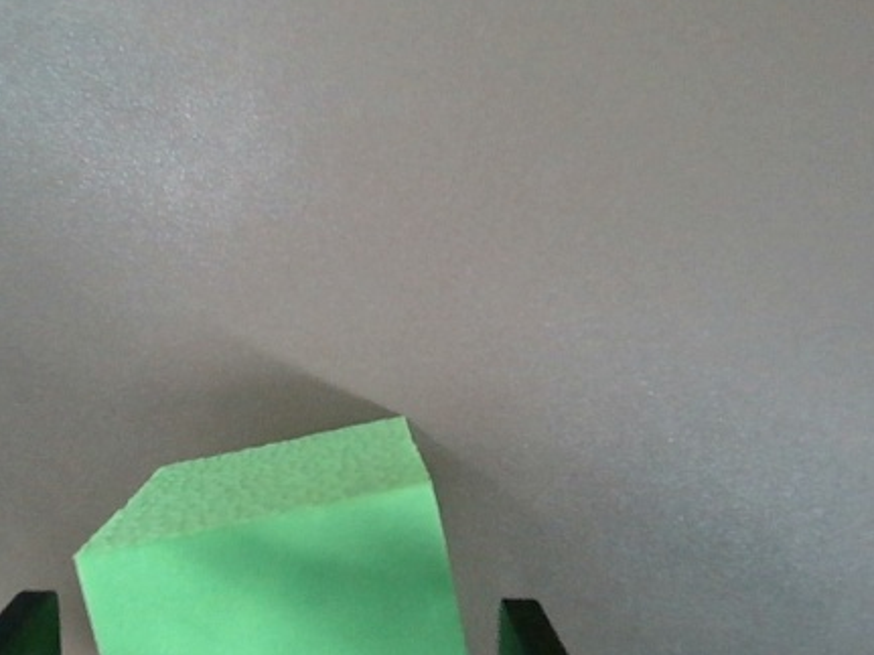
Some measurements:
the green block at (282, 649) depth estimate - 12.8 centimetres
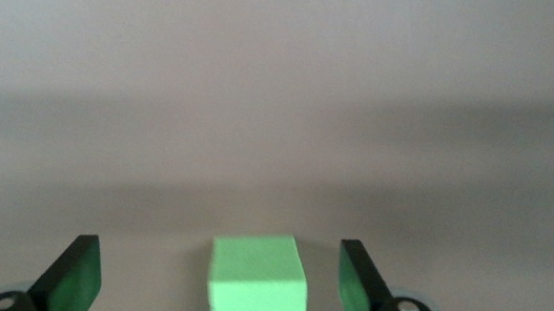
the bright green block at (258, 289) depth estimate - 24.9 centimetres
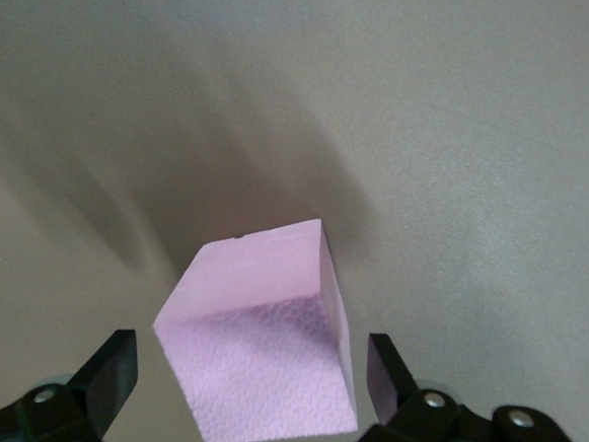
the pink block at (260, 348) depth estimate - 12.2 centimetres
